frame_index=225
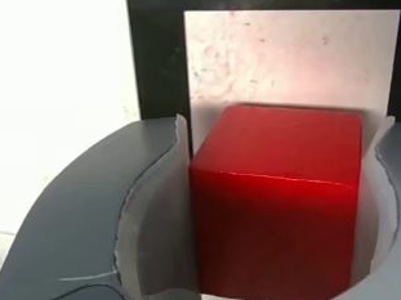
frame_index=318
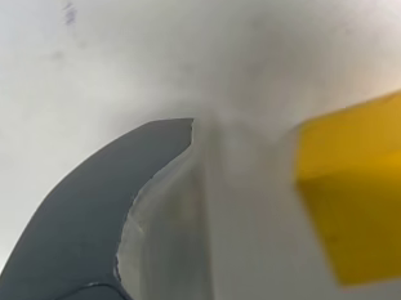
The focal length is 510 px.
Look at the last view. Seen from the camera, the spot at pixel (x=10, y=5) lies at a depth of 0.174 meters.
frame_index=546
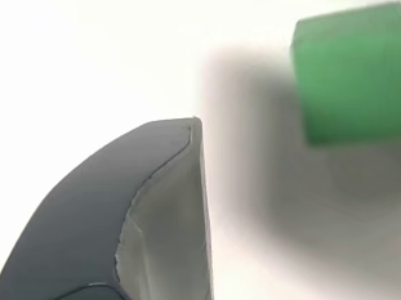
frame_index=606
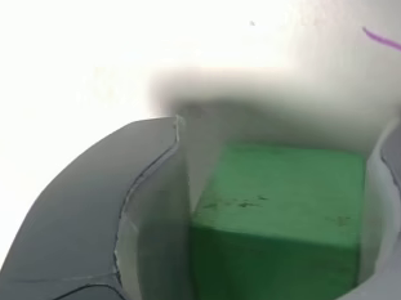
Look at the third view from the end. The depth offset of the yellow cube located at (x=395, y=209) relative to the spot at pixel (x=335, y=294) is -0.065 meters.
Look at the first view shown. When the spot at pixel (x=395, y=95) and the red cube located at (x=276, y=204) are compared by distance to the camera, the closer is the red cube located at (x=276, y=204).
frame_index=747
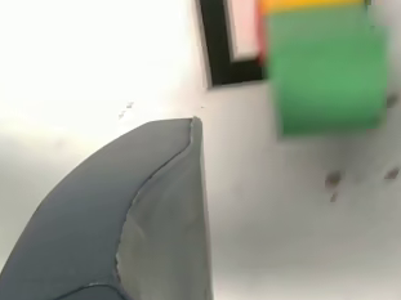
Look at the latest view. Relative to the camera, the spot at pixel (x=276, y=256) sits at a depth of 0.382 meters.
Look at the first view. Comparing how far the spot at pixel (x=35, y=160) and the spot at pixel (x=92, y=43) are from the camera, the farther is the spot at pixel (x=35, y=160).
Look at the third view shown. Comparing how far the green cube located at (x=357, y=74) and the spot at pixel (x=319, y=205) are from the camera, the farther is the spot at pixel (x=319, y=205).
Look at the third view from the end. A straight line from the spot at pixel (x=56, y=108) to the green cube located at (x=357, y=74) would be 0.147 meters long.
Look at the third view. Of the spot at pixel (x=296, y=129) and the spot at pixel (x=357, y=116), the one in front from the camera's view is the spot at pixel (x=357, y=116).
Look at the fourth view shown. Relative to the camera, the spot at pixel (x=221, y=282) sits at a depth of 0.123 meters.
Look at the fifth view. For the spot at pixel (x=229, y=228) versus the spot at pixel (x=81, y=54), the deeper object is the spot at pixel (x=229, y=228).
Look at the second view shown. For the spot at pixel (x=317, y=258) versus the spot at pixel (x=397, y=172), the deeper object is the spot at pixel (x=317, y=258).
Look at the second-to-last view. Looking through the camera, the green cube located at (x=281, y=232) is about 0.115 meters away.
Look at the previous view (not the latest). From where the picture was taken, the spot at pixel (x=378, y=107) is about 0.137 meters away.
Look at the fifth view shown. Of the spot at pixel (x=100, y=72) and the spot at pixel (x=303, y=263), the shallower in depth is the spot at pixel (x=100, y=72).
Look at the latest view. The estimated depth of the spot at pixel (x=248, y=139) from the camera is 0.332 meters.
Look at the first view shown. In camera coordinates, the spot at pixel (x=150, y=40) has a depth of 0.160 meters.
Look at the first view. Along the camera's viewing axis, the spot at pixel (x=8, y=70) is 0.176 meters out.
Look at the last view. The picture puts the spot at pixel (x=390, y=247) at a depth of 0.373 meters.
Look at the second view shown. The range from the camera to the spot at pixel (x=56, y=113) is 0.192 meters.
